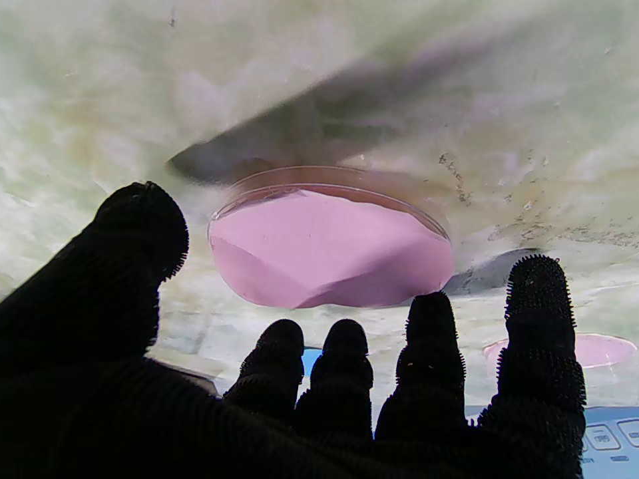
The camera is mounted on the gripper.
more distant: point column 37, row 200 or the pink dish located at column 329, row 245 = point column 37, row 200
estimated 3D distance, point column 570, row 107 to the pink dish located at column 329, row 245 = 7.0 cm
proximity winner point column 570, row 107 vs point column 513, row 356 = point column 570, row 107
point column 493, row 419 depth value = 8.9 cm
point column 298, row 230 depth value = 10.8 cm
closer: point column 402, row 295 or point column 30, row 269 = point column 402, row 295
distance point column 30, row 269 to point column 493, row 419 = 23.3 cm
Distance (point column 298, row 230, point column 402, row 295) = 5.4 cm
